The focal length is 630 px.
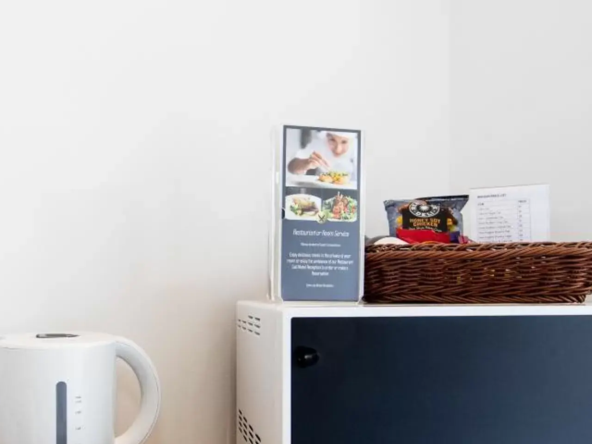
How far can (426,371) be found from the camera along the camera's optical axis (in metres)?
0.75

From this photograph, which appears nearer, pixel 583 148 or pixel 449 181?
pixel 583 148

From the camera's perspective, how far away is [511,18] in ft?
4.43

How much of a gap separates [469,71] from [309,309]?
0.86 meters

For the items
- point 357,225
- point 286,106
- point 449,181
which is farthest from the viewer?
point 449,181

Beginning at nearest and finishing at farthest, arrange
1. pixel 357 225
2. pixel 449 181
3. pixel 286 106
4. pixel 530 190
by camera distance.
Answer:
pixel 357 225 → pixel 530 190 → pixel 286 106 → pixel 449 181

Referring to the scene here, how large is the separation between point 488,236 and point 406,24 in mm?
589

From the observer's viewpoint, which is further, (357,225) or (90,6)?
(90,6)

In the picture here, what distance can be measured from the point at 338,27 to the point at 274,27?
15 centimetres

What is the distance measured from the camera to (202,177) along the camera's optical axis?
1.08 metres

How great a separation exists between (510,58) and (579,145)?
0.24 m

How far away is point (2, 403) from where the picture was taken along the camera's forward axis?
0.73 meters

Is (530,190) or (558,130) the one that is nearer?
(530,190)

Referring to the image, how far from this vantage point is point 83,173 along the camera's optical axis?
3.19 ft

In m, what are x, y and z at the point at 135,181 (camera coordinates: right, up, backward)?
(-0.26, 0.06, -1.02)

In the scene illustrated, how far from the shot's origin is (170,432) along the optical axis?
100cm

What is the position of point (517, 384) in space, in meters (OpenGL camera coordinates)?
(0.26, -0.20, -0.77)

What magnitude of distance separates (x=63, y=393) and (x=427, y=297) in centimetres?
47

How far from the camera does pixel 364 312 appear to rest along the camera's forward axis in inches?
29.1

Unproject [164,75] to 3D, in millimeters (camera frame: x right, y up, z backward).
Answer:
(-219, 235, -1066)

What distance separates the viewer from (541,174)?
1.26 m

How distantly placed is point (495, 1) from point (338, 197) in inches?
30.2

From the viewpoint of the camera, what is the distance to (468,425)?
0.75 meters
